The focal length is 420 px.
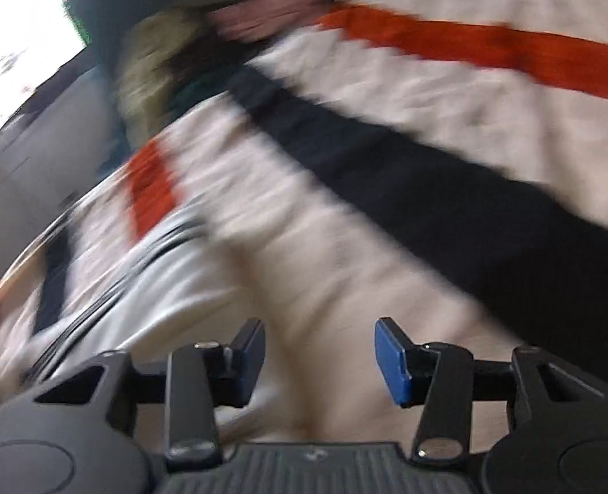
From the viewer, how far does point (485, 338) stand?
0.178 m

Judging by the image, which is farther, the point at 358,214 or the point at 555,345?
the point at 358,214

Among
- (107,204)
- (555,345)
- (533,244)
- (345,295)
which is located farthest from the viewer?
(107,204)

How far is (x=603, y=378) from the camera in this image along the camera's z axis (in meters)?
0.133

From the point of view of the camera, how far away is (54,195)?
1530mm

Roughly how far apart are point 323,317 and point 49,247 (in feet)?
1.973

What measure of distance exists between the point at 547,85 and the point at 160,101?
121.8cm

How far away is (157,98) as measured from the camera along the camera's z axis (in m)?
1.249

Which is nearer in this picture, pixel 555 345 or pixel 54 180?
pixel 555 345

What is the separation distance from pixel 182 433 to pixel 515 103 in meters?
0.329

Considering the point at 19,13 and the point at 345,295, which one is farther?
the point at 19,13

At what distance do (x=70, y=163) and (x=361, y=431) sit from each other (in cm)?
175.7

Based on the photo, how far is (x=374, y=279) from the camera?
0.243 m

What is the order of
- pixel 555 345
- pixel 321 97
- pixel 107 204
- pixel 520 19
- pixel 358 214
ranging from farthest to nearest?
pixel 107 204 → pixel 321 97 → pixel 520 19 → pixel 358 214 → pixel 555 345

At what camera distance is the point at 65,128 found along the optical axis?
1.501 m

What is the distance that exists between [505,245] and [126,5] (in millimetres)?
1699

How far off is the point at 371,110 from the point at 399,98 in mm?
32

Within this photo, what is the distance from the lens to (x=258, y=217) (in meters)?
0.361

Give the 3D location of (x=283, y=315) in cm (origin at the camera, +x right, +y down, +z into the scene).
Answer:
(-1.3, 4.2, 26.0)

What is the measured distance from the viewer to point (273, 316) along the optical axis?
26.4 cm

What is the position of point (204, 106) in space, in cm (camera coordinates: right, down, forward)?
(-16.7, -23.1, 66.5)

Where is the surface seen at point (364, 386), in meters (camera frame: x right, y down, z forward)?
(0.029, 0.067, 0.195)

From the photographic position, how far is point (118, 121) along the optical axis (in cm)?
151.8
